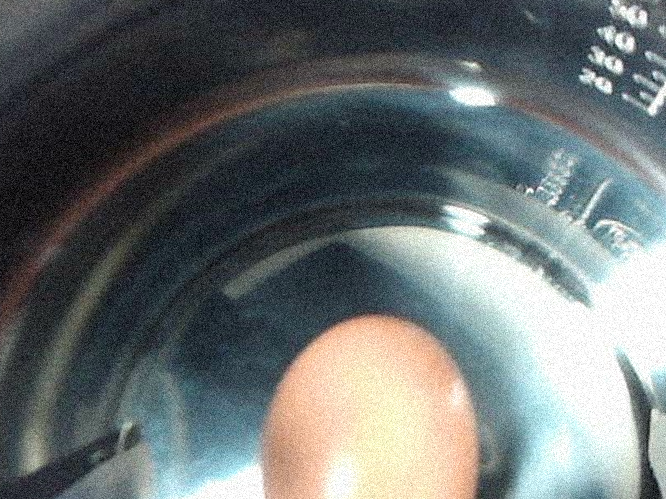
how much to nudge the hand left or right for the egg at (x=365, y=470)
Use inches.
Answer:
0.3 inches to the left.
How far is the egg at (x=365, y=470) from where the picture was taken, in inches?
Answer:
Approx. 4.9 inches.
